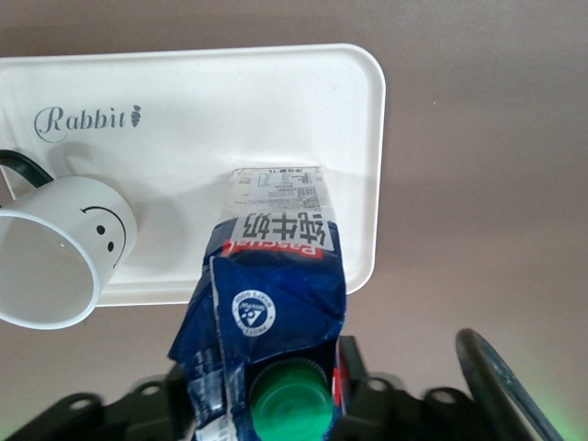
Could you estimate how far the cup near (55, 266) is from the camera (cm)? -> About 27.5 cm from the camera.
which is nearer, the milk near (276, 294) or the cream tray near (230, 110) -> The milk is closer to the camera.
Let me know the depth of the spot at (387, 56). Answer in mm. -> 268 mm from the camera.
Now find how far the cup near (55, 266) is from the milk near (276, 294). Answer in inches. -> 9.1 in or so.
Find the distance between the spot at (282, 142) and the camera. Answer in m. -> Estimated at 0.288 m.
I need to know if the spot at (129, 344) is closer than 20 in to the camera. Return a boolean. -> true
